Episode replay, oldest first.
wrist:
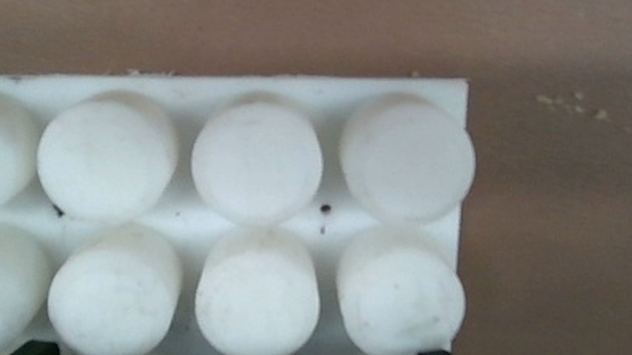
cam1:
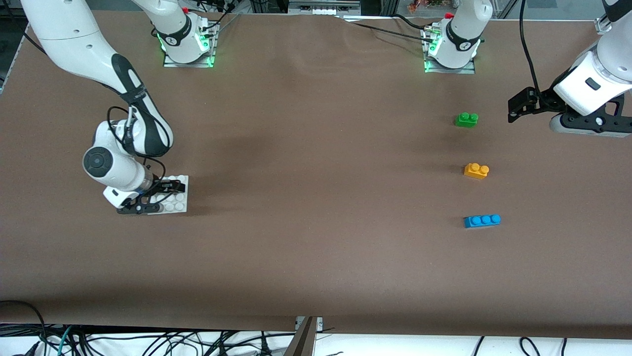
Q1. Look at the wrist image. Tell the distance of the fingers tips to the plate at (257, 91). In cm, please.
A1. 7.1

